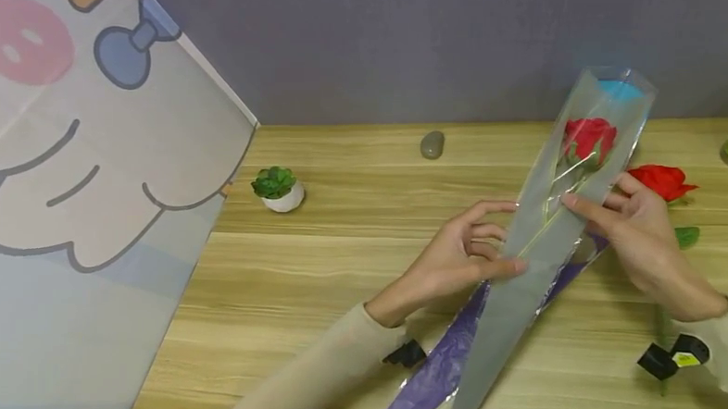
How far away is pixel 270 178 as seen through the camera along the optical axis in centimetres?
64.8

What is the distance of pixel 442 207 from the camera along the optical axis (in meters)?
0.618

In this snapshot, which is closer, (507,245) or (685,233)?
(507,245)

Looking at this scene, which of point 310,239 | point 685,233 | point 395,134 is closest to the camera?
point 685,233

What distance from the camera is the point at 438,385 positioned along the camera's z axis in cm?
49.1

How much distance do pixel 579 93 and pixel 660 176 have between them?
0.608 ft

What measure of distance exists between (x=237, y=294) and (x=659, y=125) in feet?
2.267

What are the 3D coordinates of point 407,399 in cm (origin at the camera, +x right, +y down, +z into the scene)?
(5.1, 24.0, 49.1)

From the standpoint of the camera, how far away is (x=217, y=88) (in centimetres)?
68.9

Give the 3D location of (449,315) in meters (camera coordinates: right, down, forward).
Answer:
(0.107, 0.151, 0.527)

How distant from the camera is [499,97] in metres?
0.608

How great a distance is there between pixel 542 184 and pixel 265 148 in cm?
50.6

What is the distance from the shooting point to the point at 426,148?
66.8 centimetres

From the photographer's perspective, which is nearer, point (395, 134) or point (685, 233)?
point (685, 233)

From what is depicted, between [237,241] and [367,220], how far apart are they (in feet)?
0.654

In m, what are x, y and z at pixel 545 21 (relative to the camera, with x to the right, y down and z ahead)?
(0.212, -0.237, 0.445)

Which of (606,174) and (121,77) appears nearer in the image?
(606,174)

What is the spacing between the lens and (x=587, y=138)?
407 mm

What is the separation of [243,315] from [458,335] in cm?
29.0

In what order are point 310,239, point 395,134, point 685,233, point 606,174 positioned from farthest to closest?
point 395,134 > point 310,239 > point 685,233 > point 606,174

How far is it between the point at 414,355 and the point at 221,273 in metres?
0.319

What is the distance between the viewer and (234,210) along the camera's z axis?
70.4 cm

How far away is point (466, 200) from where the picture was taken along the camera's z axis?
619 mm
